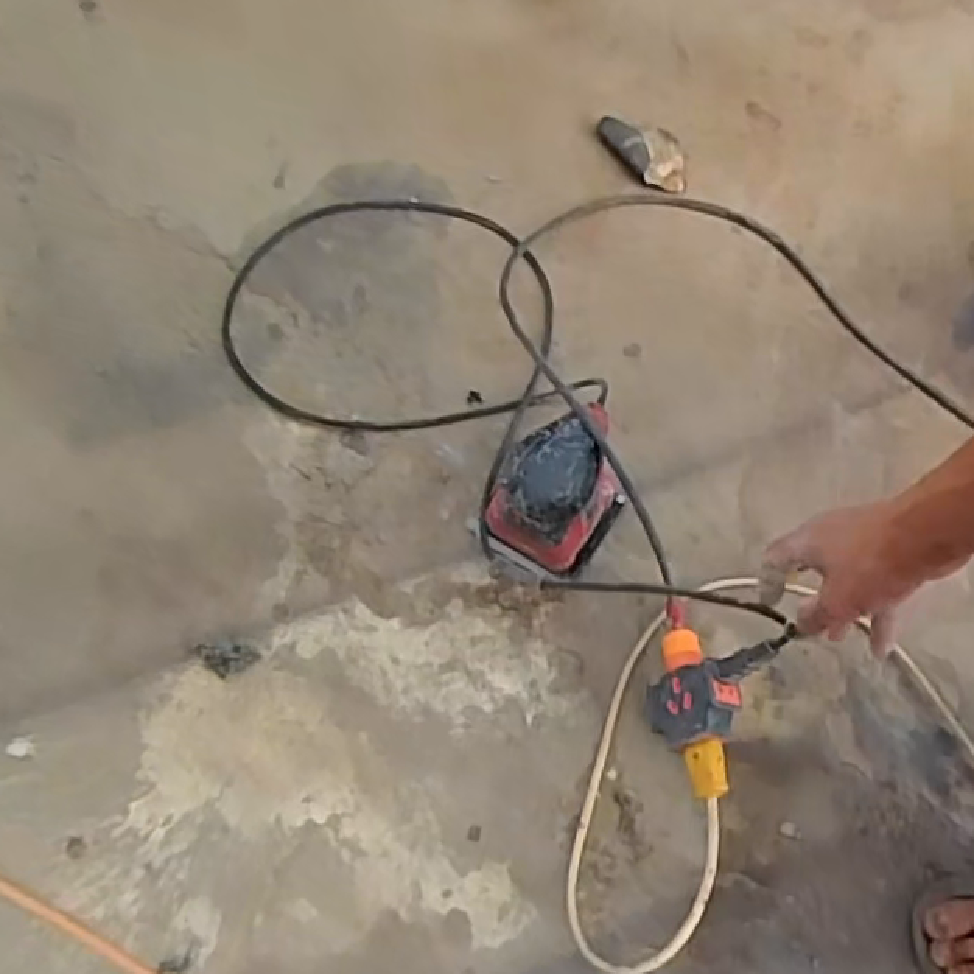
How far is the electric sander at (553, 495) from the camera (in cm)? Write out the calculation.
Edges: (579, 419), (490, 551)
True size ≈ 13.8 cm
Size in the image = √((579 − 490)² + (551 − 419)²) = 159 px
Focal length ≈ 890 px
Depth = focal length × true size / size in the image = 890 × 13.8 / 159 = 77.2 cm
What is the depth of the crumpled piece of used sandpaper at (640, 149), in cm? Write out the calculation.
Edges: (595, 135), (685, 166)
True size ≈ 10.3 cm
Size in the image = √((685 − 595)² + (166 − 135)²) = 95 px
Depth = focal length × true size / size in the image = 890 × 10.3 / 95 = 96.5 cm
